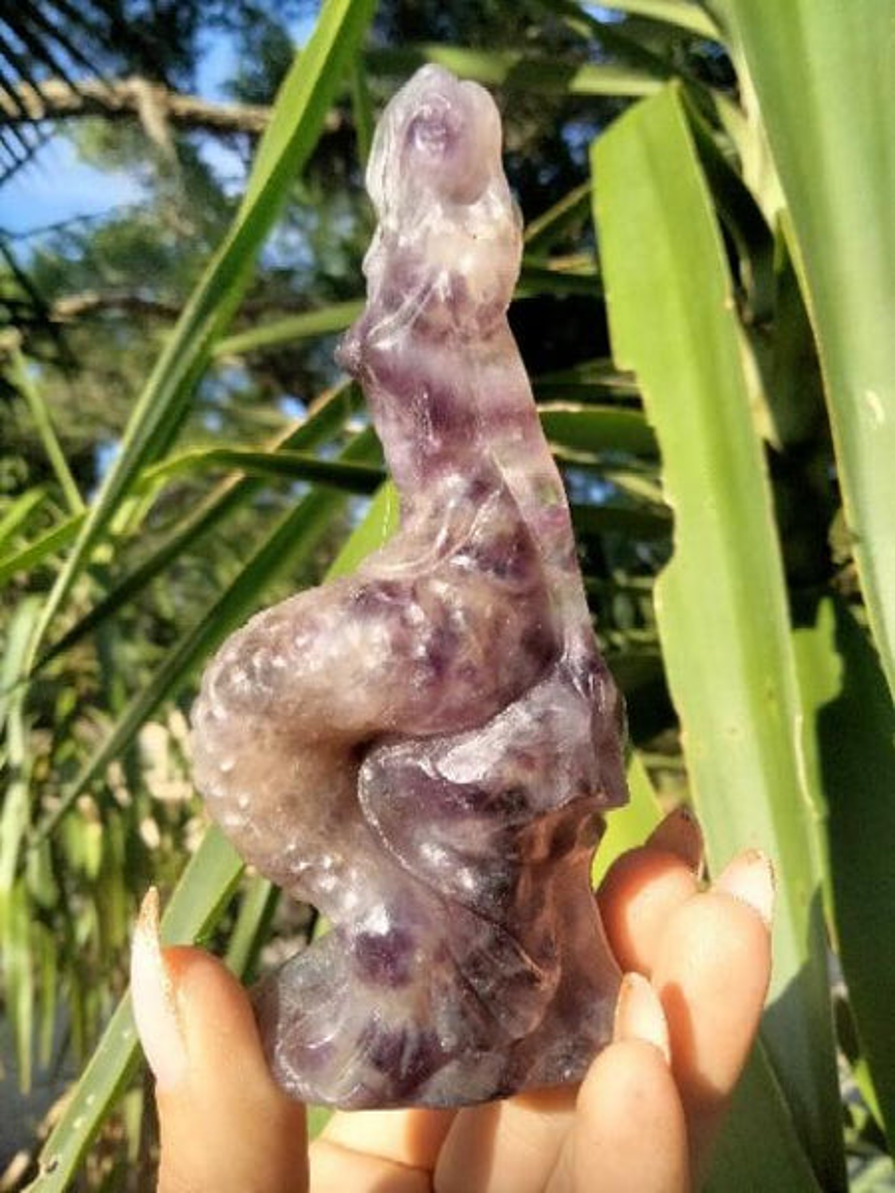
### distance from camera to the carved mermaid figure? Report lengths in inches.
10.9 inches

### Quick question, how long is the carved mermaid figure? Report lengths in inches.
5.1 inches

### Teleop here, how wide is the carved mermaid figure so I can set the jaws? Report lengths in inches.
2.0 inches

